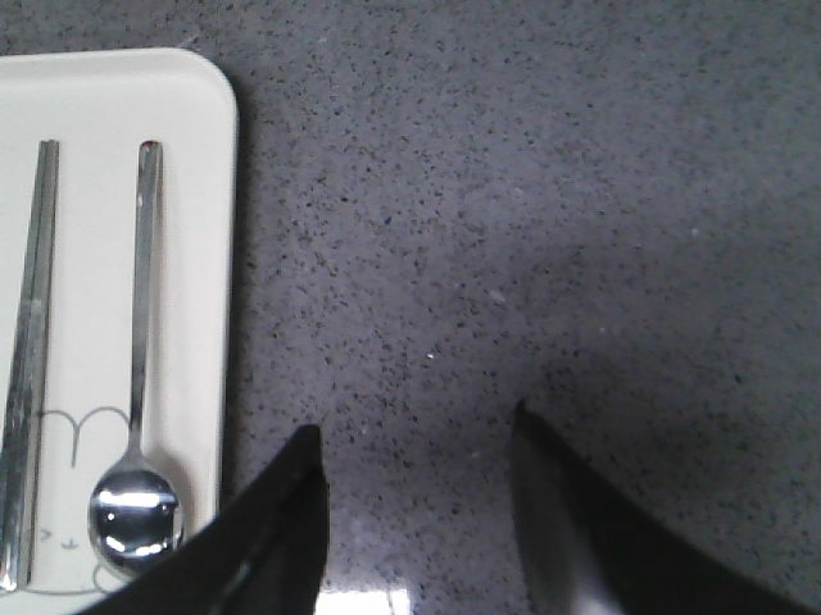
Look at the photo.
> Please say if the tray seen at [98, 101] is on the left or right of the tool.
Left
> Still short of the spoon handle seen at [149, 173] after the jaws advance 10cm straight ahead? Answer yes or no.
Yes
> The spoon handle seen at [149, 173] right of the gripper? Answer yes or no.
No
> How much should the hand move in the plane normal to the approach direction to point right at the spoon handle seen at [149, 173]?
11.8cm left / 2.2cm up
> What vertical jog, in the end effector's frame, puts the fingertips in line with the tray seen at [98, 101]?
5.0cm up
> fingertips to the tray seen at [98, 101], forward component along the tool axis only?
About 20.5cm
